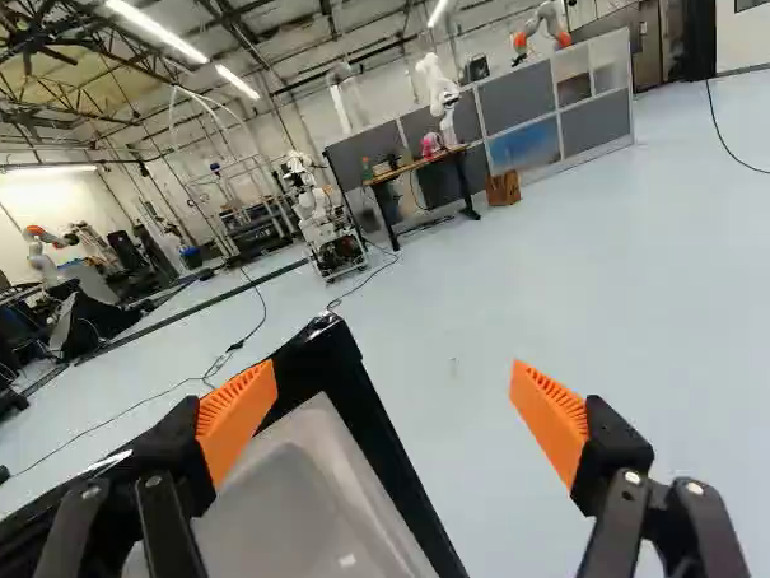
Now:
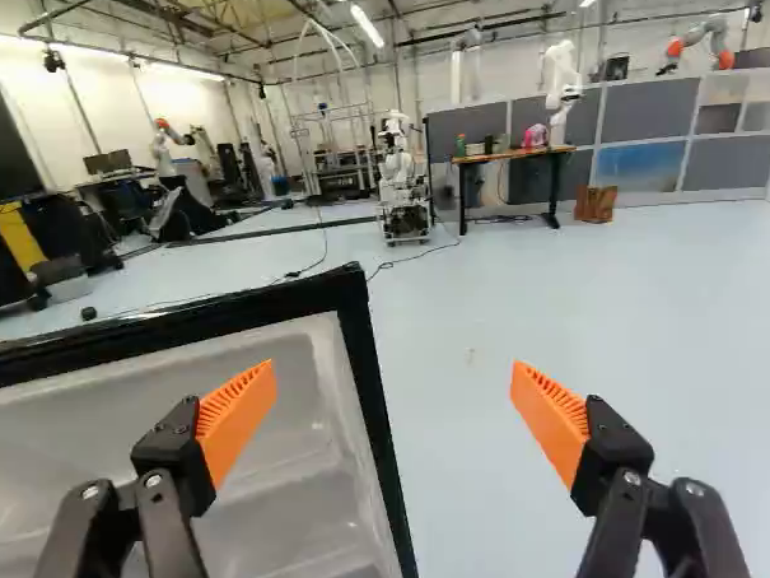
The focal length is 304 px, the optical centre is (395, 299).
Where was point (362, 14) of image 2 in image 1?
[229, 73]
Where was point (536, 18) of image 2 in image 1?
[394, 44]
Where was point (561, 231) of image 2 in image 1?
[483, 220]
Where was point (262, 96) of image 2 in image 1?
[145, 173]
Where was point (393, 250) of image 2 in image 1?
[335, 286]
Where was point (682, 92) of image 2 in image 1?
[539, 74]
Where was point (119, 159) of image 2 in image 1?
out of view
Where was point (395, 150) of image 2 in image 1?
[305, 188]
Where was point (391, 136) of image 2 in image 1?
[297, 176]
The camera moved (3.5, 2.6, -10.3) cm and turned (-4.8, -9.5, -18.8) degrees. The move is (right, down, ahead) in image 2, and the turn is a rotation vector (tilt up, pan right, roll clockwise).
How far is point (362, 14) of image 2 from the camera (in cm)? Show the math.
Same point in image 1: (229, 73)
Lens distortion: small
With the camera's turn undone = (229, 73) rotated by (4.8, 9.5, 18.8) degrees = (364, 10)
Shift in y = 10 - 14 = -4 px, too small to triangulate
Estimated depth ≈ 562.3 cm
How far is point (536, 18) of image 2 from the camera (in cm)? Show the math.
Same point in image 1: (394, 44)
Lens distortion: too large to triangulate
Estimated depth ≈ 621.2 cm
